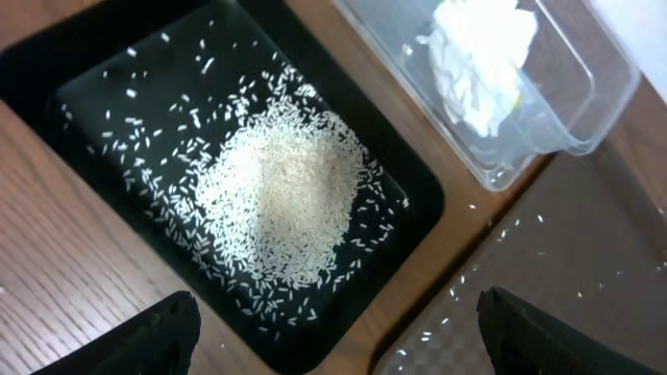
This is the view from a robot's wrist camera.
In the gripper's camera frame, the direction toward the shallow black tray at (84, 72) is up.
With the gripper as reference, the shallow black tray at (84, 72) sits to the left.
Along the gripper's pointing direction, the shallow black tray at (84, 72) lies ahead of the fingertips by 18 cm.
